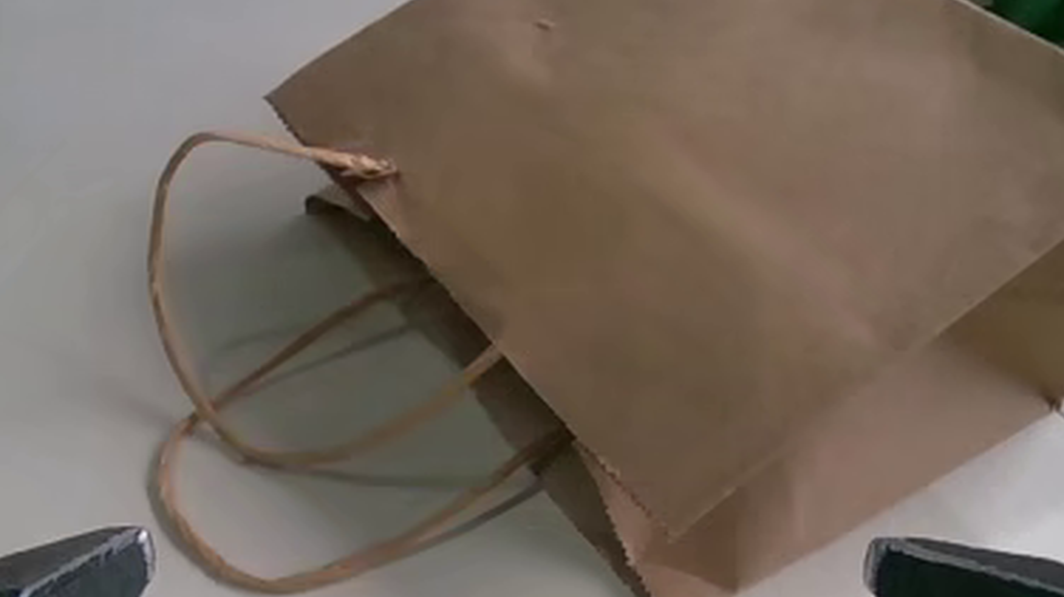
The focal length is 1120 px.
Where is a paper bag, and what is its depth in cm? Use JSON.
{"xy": [785, 222], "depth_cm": 24.4}
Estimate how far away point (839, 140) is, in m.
0.250
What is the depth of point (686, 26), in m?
0.284
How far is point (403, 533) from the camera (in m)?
0.270
